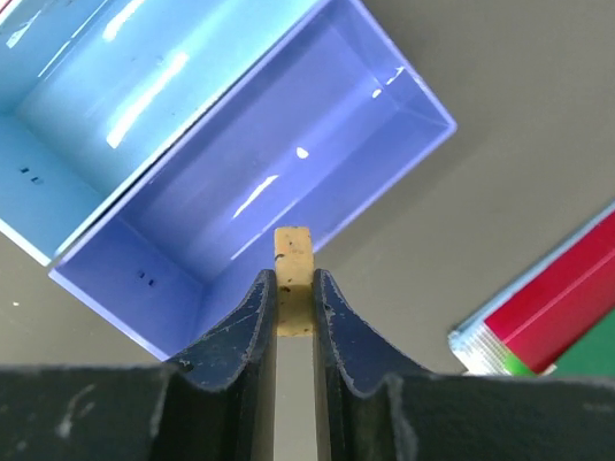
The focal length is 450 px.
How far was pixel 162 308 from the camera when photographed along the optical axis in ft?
0.747

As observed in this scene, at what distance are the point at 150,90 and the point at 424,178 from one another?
0.526ft

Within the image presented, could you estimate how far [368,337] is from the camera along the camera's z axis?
0.299ft

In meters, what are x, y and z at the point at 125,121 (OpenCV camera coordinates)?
(-0.097, -0.058, 0.239)

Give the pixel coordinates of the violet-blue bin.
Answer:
(287, 156)

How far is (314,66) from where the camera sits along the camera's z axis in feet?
0.769

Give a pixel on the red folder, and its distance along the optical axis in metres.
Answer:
(597, 283), 0.275 metres

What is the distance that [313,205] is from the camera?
0.779 feet

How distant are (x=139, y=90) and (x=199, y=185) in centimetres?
5.9

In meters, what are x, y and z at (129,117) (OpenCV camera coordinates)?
(-0.095, -0.060, 0.238)

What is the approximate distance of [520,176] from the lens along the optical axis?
0.874 feet

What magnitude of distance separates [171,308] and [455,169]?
0.580 feet

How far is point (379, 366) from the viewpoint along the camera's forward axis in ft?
0.245

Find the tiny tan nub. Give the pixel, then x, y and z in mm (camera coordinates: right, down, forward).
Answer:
(293, 248), at (-5, 6, 157)

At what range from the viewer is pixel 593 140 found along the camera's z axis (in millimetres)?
261

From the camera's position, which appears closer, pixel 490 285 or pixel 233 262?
pixel 233 262

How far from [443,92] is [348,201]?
9.5 cm

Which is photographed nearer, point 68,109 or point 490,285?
point 68,109

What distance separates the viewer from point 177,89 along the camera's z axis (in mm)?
235

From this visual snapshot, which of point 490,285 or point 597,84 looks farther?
point 490,285
